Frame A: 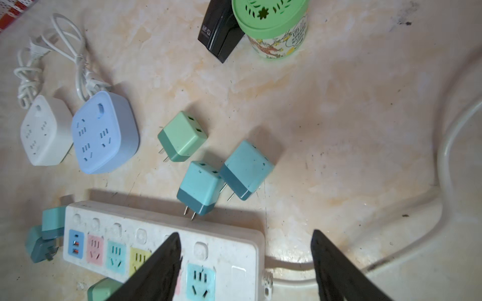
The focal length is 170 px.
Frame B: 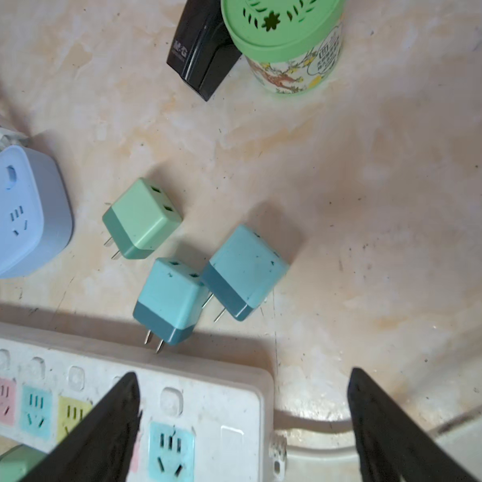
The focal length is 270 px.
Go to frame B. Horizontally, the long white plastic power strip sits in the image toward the left.
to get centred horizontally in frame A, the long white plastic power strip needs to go right.
